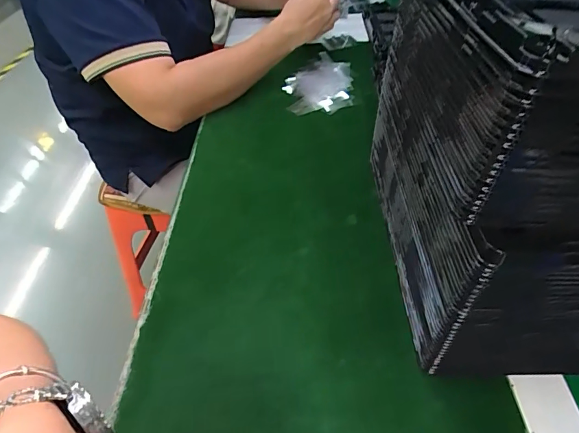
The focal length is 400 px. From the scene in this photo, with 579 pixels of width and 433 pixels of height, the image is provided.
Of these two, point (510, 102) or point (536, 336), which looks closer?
point (510, 102)

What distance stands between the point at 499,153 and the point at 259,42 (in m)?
0.499

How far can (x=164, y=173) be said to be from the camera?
0.782m

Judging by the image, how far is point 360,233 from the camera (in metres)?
0.419

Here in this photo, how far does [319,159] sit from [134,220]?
1.855 feet

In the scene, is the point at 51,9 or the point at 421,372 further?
the point at 51,9

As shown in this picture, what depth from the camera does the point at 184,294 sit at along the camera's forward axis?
0.382 m

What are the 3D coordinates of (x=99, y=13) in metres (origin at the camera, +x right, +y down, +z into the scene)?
(-0.257, -0.275, 0.547)

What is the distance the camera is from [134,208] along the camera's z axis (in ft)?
2.934

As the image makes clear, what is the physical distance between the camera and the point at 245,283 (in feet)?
1.272

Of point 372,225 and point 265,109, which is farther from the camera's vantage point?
point 265,109

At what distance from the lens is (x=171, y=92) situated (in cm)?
57.8

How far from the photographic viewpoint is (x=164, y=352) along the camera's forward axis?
34.0 centimetres

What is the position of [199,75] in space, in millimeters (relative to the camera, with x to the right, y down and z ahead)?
(-130, -205, 588)

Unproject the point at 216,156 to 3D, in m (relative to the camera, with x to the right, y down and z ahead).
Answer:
(-0.093, -0.076, 0.515)

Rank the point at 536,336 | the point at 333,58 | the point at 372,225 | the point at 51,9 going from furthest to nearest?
the point at 333,58 > the point at 51,9 > the point at 372,225 > the point at 536,336

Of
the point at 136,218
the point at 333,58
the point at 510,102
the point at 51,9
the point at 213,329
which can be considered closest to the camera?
the point at 510,102

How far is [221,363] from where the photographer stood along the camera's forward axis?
1.085 ft

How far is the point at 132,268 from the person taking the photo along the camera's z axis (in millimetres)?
1018

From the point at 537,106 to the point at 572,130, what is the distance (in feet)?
0.078

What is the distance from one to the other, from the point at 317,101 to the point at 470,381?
1.433 feet

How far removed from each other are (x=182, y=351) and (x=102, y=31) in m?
0.448

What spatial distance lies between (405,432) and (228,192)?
30.9 centimetres
